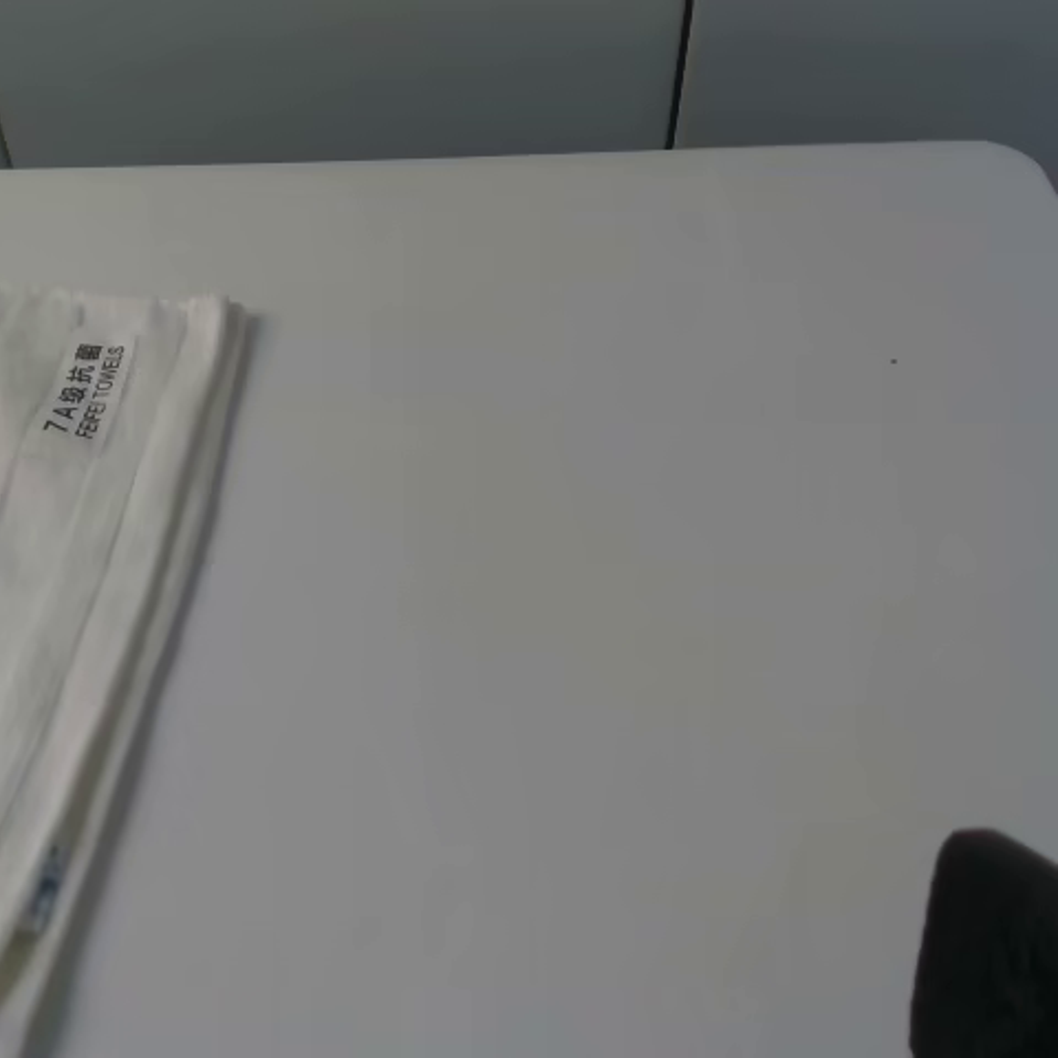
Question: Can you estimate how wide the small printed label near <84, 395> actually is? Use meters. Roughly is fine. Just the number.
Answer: 0.03

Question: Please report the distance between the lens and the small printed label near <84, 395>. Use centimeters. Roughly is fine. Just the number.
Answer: 52

